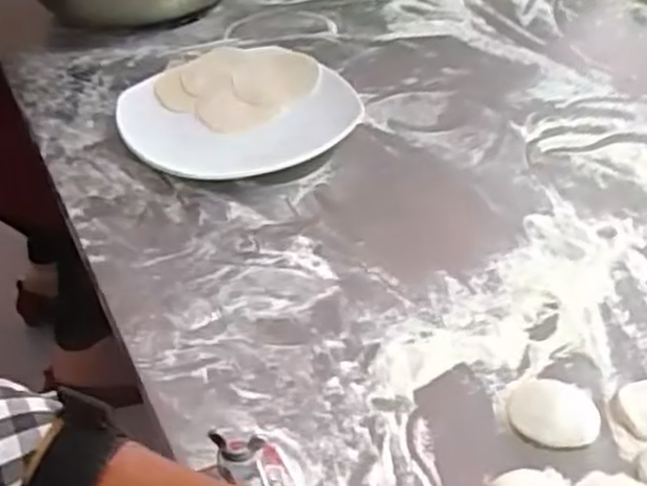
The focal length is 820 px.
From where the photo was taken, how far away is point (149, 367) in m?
0.458

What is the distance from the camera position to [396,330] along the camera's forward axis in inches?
18.87

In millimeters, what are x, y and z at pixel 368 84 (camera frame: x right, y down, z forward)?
(37, -136, 711)

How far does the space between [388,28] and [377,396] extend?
17.56 inches

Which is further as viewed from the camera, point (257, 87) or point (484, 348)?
point (257, 87)

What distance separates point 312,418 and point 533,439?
10.8 cm

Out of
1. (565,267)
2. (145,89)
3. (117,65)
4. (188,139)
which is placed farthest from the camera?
(117,65)

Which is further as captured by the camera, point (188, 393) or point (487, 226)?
point (487, 226)

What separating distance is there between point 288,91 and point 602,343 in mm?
314

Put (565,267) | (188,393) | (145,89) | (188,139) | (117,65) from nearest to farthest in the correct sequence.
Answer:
1. (188,393)
2. (565,267)
3. (188,139)
4. (145,89)
5. (117,65)

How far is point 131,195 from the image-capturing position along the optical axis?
0.584 m

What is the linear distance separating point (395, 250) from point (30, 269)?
87.3 cm

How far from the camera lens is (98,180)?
60.0 cm

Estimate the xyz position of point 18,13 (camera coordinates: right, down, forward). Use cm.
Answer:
(-35.7, -26.9, 91.7)

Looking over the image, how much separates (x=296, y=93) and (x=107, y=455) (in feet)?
1.420

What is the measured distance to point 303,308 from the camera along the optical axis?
494 mm

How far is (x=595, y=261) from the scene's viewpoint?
52.5cm

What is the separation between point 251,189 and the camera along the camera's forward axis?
0.586 m

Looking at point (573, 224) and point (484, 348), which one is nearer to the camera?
point (484, 348)

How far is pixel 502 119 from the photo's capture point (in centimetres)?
65.9

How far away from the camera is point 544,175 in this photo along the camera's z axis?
23.59 inches

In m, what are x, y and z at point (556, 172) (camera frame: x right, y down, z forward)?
(0.162, -0.050, 0.601)

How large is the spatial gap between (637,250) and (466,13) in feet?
1.190
